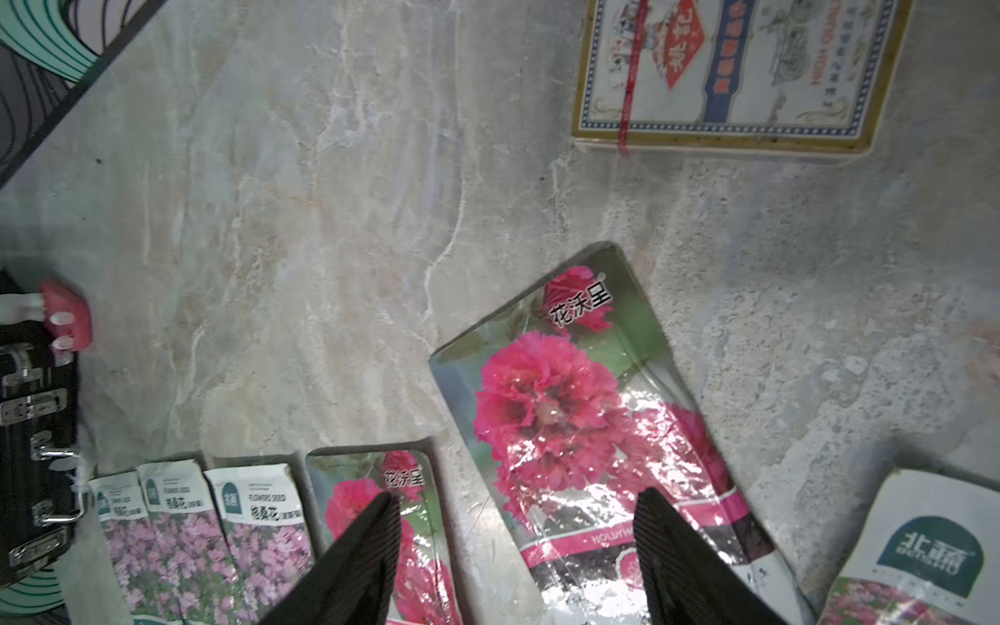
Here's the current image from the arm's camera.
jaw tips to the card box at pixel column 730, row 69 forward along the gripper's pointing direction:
7 cm
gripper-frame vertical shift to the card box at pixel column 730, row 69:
Up by 10 cm
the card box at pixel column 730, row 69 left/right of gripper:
Right
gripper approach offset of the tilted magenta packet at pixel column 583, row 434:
6 cm
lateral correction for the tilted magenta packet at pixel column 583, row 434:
Right
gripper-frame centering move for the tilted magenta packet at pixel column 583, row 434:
Right by 4 cm, down by 3 cm
